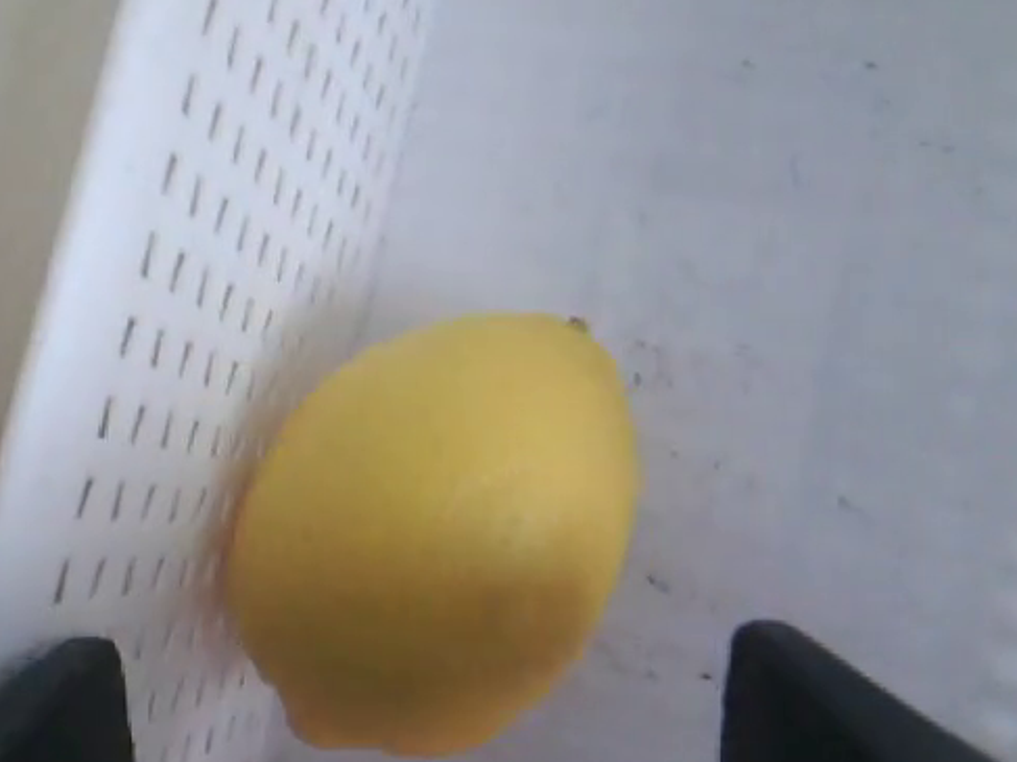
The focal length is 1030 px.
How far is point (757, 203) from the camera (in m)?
0.18
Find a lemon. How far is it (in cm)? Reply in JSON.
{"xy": [437, 522], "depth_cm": 13.2}
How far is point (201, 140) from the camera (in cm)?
12.7
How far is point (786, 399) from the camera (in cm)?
17.5
